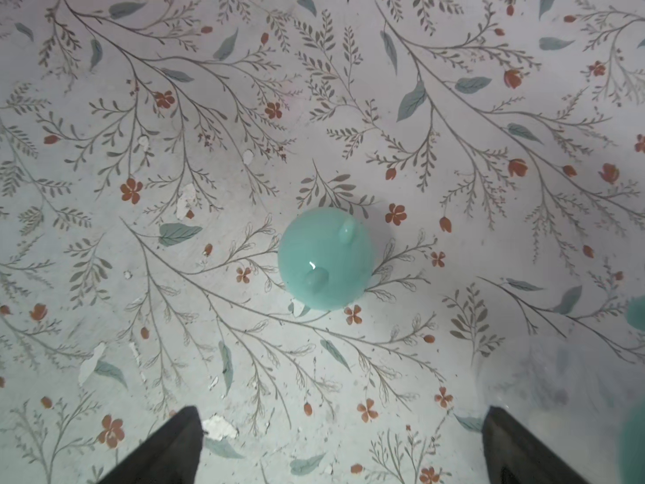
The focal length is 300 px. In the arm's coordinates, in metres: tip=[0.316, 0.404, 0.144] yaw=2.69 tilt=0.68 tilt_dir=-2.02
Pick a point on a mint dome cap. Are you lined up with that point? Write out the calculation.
Mint dome cap: pixel (325, 259)
Where the gripper would land if lowered vertically: (344, 372)
Error right in the picture ≈ -0.012 m
Error up in the picture ≈ 0.065 m
Picture right, in the arm's axes = (cos(yaw), sin(yaw)) = (cos(2.69), sin(2.69)) = (-0.900, 0.436)
Picture up, in the arm's axes = (-sin(yaw), cos(yaw)) = (-0.436, -0.900)
Move = error right × picture right + error up × picture up = -0.012 × (-0.900, 0.436) + 0.065 × (-0.436, -0.900) = (-0.018, -0.064) m
Goal = tip + move = (0.316, 0.404) + (-0.018, -0.064) = (0.298, 0.340) m
Distance to move = √((-0.018)² + (-0.064)²) = 0.066 m
Lined up (within 0.02 m)? 0.066 ≥ 0.02, so no
